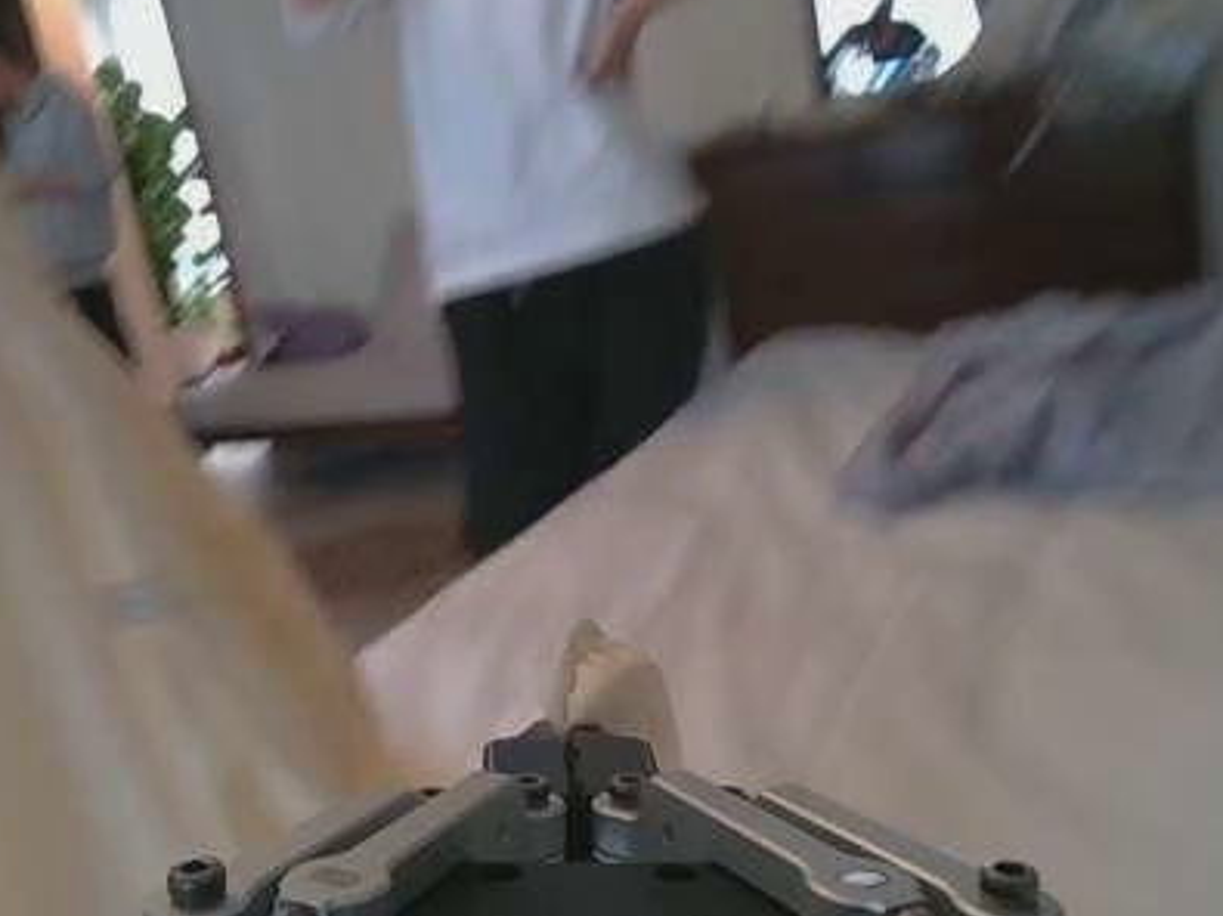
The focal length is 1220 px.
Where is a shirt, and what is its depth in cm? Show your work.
Location: (57, 137)
Opposite edges: (30, 87), (104, 267)
Size in the image = sqrt((104 - 30)**2 + (267 - 87)**2) = 195 px
Real size ~ 58.3 cm
Distance from the camera = focal length * real size / size in the image = 1220 * 58.3 / 195 = 364.7 cm
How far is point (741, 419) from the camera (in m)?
1.44
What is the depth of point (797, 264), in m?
3.13
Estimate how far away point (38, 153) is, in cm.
369.7
